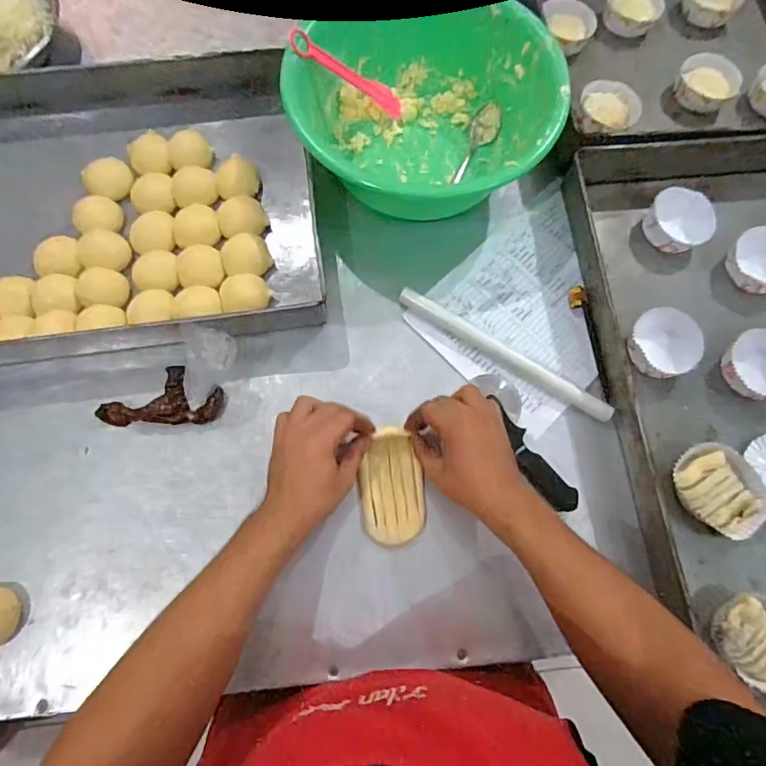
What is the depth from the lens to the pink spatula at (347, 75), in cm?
61.7
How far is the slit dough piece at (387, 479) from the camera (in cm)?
52.8
